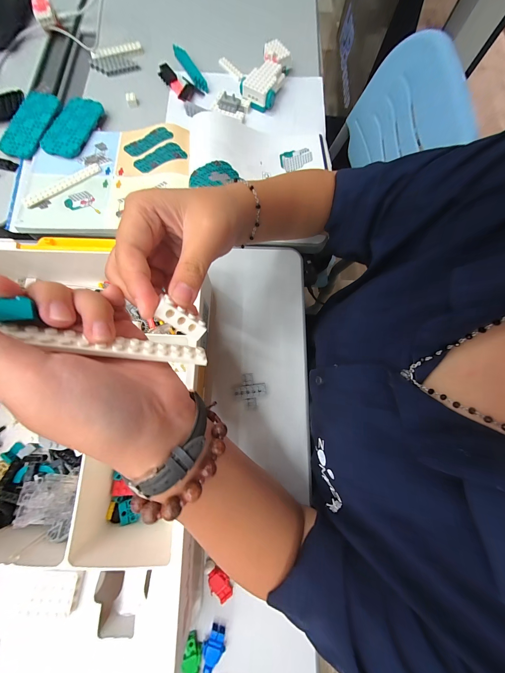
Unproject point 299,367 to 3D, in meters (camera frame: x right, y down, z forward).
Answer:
(0.067, 0.044, 0.313)

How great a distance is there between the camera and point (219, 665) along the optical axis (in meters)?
0.236

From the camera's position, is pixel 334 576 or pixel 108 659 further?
pixel 108 659

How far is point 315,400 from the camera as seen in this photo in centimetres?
24.1

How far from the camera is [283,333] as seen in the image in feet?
1.069

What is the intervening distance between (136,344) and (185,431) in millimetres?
60

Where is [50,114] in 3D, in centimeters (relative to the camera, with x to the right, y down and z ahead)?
(-34.7, -38.2, 37.9)

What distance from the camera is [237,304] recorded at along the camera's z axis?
328mm

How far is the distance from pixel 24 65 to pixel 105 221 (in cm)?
43.8

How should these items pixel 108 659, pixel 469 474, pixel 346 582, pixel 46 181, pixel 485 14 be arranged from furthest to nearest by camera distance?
pixel 485 14
pixel 46 181
pixel 108 659
pixel 346 582
pixel 469 474

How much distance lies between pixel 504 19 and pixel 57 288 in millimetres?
1493

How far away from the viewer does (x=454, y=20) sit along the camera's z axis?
2.337ft

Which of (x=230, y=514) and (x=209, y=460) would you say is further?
(x=230, y=514)

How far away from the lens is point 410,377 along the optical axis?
0.164 meters

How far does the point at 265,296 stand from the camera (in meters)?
0.336

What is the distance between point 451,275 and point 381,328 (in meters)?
0.059

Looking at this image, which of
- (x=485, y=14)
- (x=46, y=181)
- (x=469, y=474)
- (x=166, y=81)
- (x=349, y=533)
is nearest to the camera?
(x=469, y=474)

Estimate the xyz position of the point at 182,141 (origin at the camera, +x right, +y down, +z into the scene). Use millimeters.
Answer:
(-120, -332, 376)

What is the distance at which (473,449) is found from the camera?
0.369ft

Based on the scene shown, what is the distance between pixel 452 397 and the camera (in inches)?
5.71

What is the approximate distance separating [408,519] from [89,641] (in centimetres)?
31.9

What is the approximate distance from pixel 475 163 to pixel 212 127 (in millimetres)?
366

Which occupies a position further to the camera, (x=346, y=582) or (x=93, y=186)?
(x=93, y=186)
